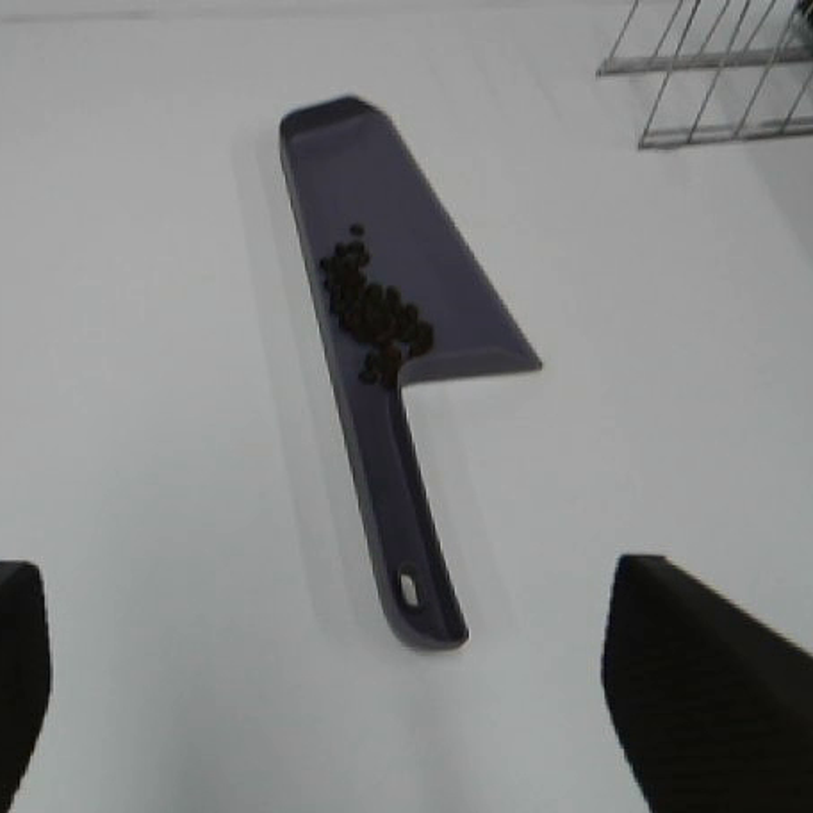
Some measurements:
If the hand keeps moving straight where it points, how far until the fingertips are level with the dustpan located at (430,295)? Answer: 383 mm
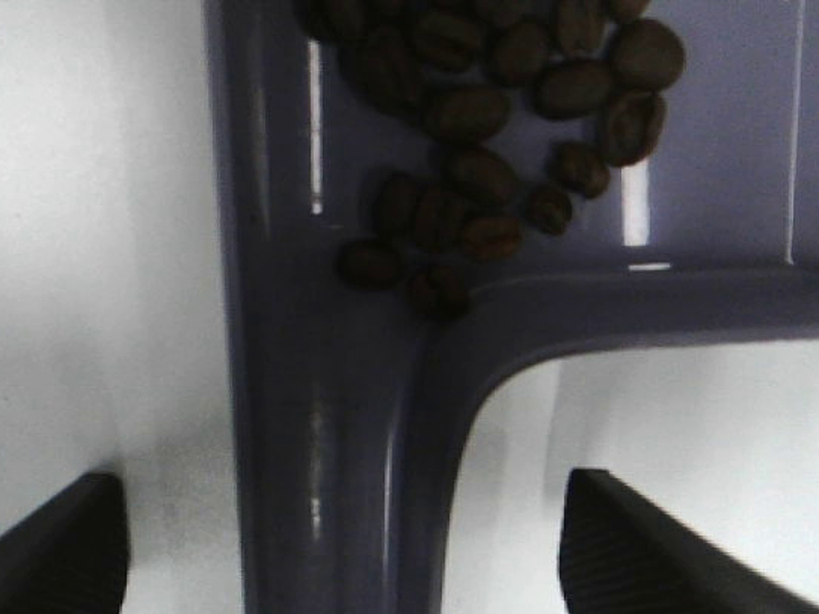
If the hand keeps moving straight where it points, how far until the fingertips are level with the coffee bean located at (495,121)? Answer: 20 mm
